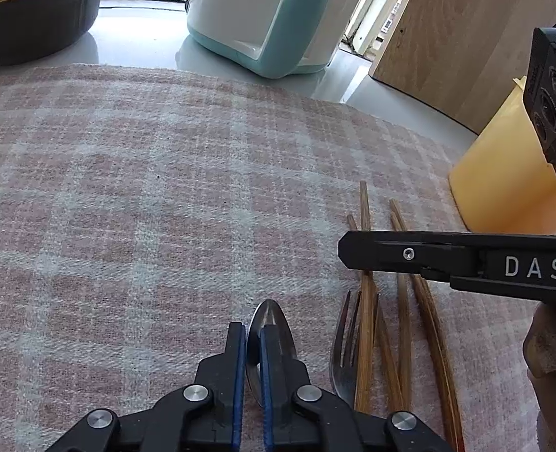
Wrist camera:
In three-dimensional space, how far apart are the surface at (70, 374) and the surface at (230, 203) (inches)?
Around 4.7 in.

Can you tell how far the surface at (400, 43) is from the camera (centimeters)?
Around 34.1 cm.

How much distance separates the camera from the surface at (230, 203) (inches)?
Around 6.7 in.

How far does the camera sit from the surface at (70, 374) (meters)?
Around 0.093 m.

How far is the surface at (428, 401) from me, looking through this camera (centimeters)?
Around 14.3 cm.

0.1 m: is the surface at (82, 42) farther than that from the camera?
Yes.

